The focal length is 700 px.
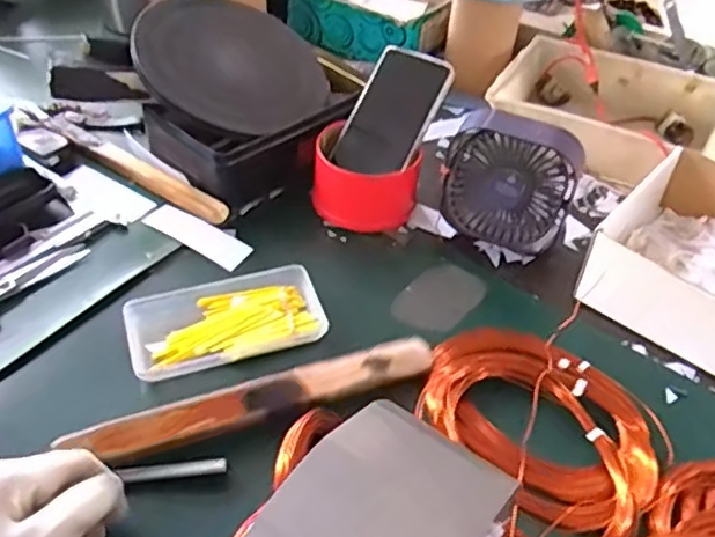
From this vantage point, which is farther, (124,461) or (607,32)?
(607,32)

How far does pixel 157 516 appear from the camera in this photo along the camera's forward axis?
478 mm

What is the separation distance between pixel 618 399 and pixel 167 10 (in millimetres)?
551

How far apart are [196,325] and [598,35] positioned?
0.628m

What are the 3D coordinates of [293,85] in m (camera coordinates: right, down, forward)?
(-0.067, -0.193, 0.732)

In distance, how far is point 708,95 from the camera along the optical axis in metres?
0.798

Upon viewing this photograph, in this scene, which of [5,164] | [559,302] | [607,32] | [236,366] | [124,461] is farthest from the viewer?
[607,32]

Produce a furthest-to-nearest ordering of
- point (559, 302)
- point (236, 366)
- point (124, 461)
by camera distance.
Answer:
point (559, 302)
point (236, 366)
point (124, 461)

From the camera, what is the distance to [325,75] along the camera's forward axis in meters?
0.761

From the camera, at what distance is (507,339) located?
1.828ft

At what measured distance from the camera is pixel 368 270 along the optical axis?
640 millimetres

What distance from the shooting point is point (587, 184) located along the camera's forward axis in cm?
73.5

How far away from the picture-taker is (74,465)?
1.371 feet

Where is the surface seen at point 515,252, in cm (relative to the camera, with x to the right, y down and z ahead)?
(15.0, -1.5, 66.4)

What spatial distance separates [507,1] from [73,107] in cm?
50.8

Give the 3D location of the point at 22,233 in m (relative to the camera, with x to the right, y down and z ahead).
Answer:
(-0.303, -0.032, 0.631)

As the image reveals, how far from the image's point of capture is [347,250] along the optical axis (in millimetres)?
662

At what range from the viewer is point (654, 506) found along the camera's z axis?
0.470 m

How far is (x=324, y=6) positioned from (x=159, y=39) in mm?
294

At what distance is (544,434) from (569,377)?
1.94 inches

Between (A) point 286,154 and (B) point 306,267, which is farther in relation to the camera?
(A) point 286,154

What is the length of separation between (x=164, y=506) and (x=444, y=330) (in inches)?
10.23

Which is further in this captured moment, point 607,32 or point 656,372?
point 607,32
